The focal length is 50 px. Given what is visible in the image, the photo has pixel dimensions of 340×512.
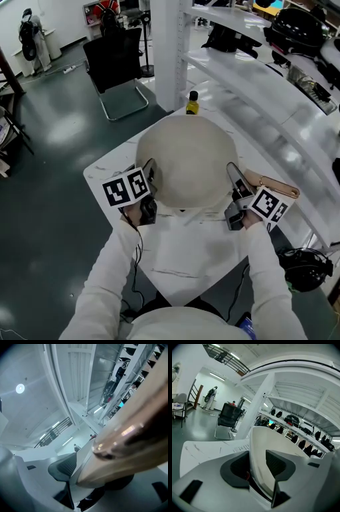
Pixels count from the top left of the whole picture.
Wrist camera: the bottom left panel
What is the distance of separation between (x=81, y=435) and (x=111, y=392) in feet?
14.096

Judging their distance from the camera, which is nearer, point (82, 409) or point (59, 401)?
point (82, 409)

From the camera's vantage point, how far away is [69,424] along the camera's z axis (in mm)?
4249

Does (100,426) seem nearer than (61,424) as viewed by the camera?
Yes

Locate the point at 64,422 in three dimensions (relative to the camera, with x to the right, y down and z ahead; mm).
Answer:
(-1713, -452, 4237)

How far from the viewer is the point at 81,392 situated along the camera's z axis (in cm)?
196.2

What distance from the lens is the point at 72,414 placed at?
237.6 centimetres

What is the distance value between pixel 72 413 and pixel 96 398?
1.459 m

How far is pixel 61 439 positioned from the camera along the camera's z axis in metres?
3.823

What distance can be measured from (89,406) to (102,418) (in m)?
0.457

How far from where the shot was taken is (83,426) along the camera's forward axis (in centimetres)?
487.0

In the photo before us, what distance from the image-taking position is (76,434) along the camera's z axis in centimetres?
461.0

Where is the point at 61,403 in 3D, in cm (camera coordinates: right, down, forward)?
(-217.7, -220.1, 424.9)

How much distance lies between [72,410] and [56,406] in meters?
3.703

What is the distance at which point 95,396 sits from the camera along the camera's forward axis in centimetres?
99.6

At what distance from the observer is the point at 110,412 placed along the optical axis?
1.365 meters

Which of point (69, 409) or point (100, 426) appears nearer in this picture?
point (100, 426)
